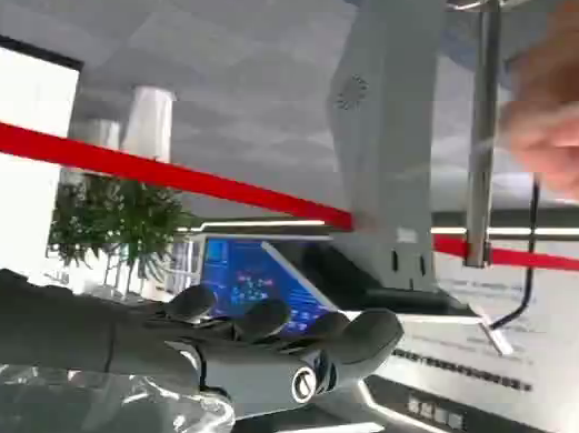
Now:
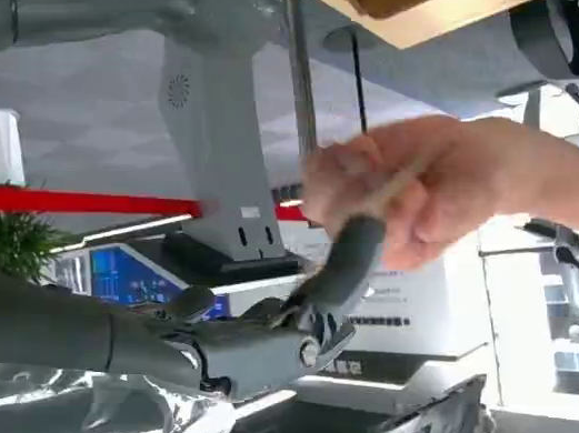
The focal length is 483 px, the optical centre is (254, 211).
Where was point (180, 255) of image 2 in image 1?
[322, 267]
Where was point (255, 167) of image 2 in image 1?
[419, 187]
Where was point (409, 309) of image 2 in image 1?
[533, 373]
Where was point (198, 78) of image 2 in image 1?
[377, 81]
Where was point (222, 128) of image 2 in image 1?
[393, 139]
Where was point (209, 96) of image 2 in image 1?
[385, 102]
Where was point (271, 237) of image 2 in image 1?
[424, 268]
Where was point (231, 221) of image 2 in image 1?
[385, 242]
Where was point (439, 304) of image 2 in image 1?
[572, 378]
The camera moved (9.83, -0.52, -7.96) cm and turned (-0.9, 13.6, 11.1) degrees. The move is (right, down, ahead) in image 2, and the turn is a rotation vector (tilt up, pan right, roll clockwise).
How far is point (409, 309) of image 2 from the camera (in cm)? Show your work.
In image 1: (533, 373)
Lens distortion: small
With the camera's turn undone = (533, 373) rotated by (0.9, -13.6, -11.1) degrees = (418, 308)
Shift in x = 418 - 409 = 9 px, too small to triangulate
Estimated depth ≈ 546.5 cm
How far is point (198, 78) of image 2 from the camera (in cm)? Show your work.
In image 1: (377, 81)
Lens distortion: small
With the camera's turn undone = (377, 81) rotated by (0.9, -13.6, -11.1) degrees = (234, 66)
Shift in x = 234 - 198 = 36 px
Pixels from centre = 234 - 254 = -20 px
Depth = (focal length · move right - pixels from centre · move ahead) / shift = (483 · 9.83 - (-20) · (-7.96)) / 36 = (4747.89 - 159.2) / 36 = 4588.69 / 36 = 127.5 cm
